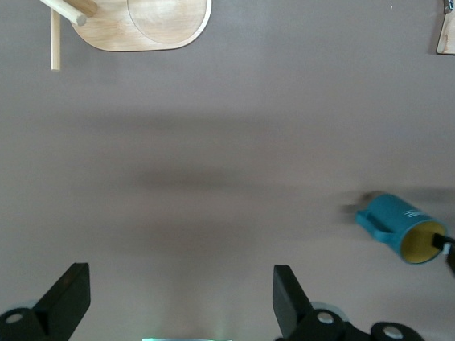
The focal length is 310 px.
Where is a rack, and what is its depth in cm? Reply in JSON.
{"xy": [145, 3], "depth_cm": 46.7}
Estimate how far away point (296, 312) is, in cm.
11.4
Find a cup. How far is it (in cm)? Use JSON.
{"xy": [401, 224], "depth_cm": 46.5}
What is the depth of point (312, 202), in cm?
58.1
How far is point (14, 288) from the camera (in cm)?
61.2
